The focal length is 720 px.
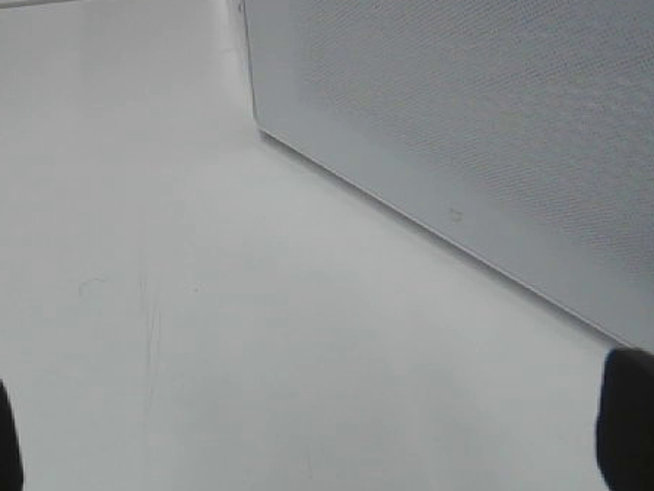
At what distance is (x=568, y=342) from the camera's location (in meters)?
0.42

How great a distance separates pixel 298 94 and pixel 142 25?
243 millimetres

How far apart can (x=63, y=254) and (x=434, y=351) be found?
9.77 inches

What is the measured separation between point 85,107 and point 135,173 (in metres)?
0.09

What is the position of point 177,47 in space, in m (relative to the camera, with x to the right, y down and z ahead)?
(-0.130, -0.172, 0.624)

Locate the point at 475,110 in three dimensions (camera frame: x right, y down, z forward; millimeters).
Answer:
(76, -69, 371)

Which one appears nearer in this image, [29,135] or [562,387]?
[562,387]

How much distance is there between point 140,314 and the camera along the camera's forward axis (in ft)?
1.45

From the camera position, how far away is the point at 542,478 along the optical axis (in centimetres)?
37.2

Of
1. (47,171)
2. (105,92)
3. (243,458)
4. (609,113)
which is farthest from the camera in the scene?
(105,92)

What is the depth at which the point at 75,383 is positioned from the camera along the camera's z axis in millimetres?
410

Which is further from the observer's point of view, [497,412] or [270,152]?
[270,152]

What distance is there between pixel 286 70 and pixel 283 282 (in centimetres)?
14.0

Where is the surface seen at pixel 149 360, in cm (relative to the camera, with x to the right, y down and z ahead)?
(-10.4, 6.7, 42.0)

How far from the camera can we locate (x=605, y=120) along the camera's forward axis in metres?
0.32

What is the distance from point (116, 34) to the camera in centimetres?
64.0

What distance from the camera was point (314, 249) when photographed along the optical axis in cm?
47.4

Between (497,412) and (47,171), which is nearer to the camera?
(497,412)

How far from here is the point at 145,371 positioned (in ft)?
1.36

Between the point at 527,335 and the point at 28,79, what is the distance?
1.469 ft

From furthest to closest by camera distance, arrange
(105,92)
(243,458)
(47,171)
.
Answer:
(105,92) → (47,171) → (243,458)

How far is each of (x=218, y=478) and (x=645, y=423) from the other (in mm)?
299

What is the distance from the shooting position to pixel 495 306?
1.451ft
